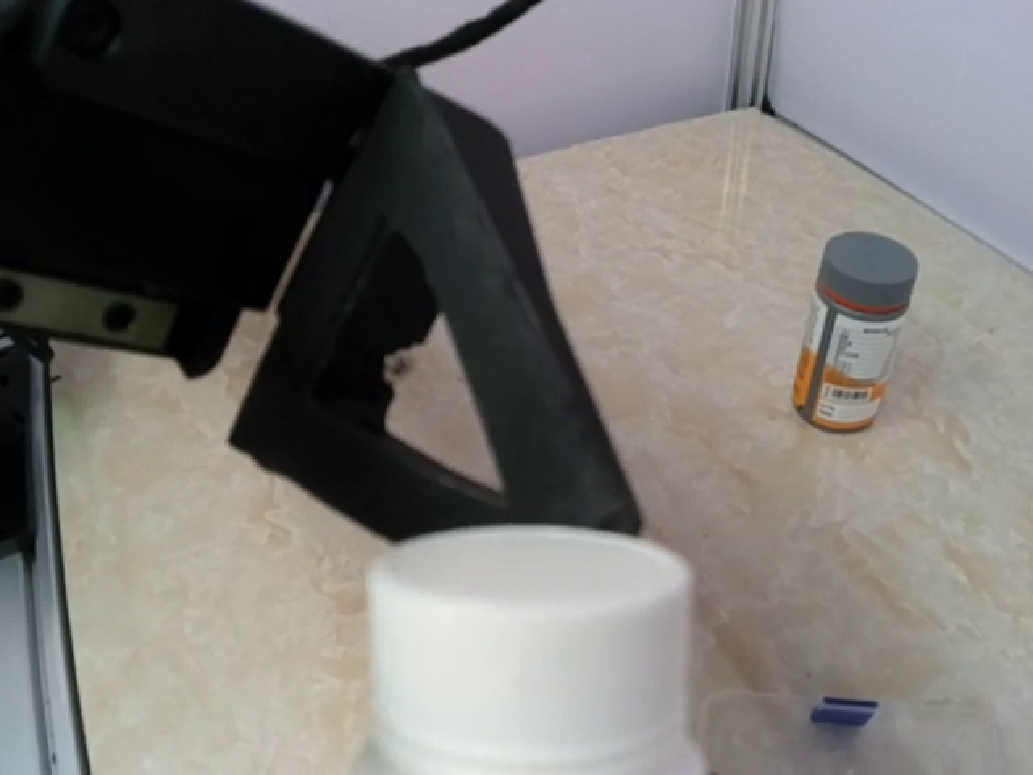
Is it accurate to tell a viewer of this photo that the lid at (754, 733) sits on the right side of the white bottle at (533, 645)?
yes
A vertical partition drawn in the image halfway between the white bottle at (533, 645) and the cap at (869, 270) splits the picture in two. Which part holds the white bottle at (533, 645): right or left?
left
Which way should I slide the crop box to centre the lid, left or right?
right
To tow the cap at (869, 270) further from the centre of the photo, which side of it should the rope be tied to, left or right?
right
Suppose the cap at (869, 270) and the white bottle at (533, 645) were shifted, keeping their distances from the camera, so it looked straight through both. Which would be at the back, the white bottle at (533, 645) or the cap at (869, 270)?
the cap
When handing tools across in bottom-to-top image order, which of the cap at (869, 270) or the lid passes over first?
the lid
